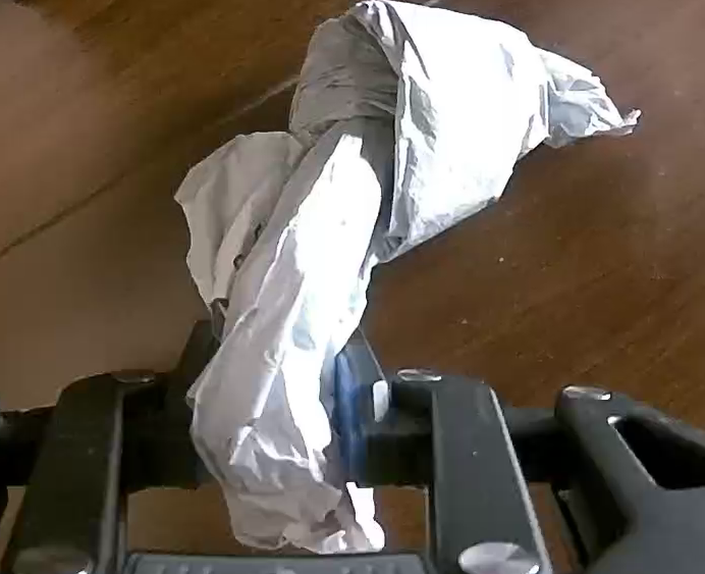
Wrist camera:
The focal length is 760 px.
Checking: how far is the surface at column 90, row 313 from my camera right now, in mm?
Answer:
169 mm
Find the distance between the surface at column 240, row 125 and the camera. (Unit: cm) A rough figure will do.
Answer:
17 cm
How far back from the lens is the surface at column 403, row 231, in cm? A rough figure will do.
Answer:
13 cm
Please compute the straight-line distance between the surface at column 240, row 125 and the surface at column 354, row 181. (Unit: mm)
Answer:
67 mm
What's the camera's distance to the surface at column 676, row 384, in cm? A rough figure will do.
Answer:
18 cm
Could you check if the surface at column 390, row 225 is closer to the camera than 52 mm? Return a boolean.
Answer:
false
